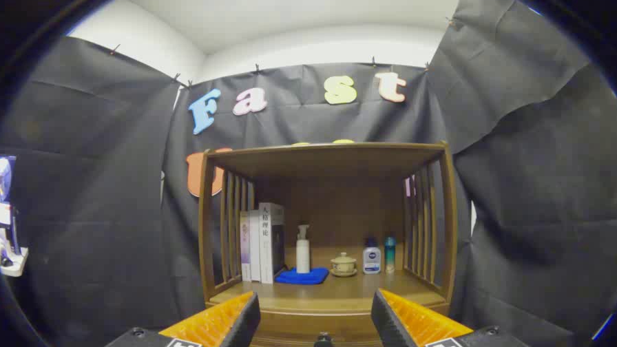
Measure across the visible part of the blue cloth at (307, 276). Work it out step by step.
Actual size ≈ 15.1 cm
Edges: (278, 276), (327, 276)
Size in pixels = 327 − 278 = 49 px
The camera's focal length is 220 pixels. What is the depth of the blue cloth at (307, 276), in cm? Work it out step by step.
Depth = focal length × actual size / size in pixels = 220 × 15.1 / 49 = 67.8 cm
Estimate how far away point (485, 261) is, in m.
0.81
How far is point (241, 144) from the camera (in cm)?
120.5
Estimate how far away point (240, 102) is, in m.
1.26
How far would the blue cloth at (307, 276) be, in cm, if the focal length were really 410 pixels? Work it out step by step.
Depth = focal length × actual size / size in pixels = 410 × 15.1 / 49 = 126.3 cm
